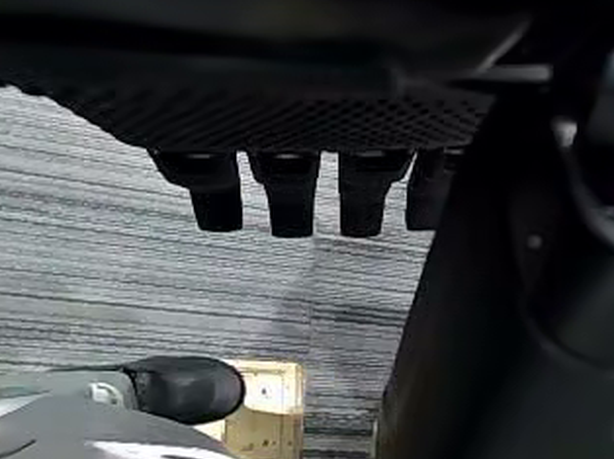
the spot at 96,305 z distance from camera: 592mm
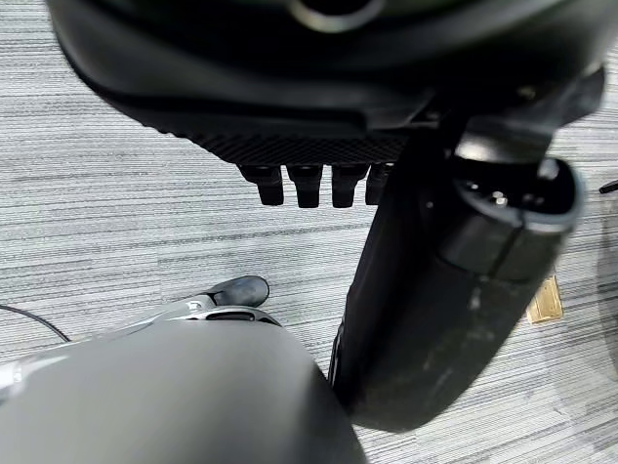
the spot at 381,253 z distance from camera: 63mm
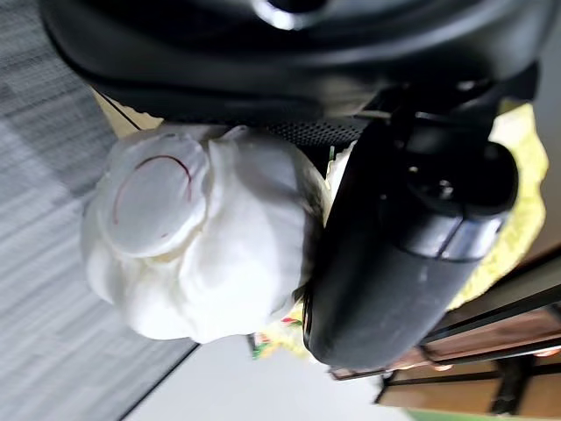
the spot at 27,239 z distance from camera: 854mm
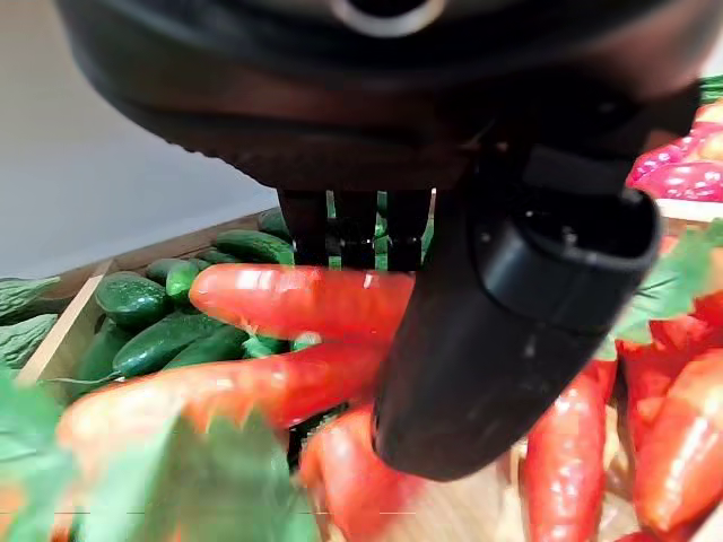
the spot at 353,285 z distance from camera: 110mm
